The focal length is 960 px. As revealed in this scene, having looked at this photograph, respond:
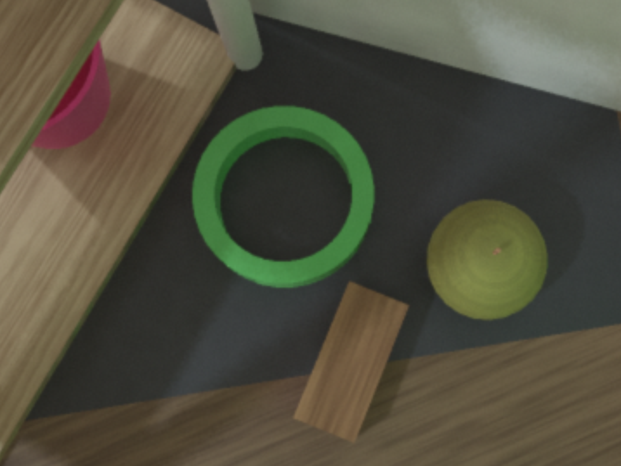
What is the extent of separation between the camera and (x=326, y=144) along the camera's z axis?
0.54 metres

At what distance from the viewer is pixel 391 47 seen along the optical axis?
0.56 metres

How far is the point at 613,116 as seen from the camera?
21.80 inches

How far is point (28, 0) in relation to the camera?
36.1cm

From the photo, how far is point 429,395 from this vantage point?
535 mm

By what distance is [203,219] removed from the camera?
0.53 m

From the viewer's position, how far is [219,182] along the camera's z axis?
1.788ft

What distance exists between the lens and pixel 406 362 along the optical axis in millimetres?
538
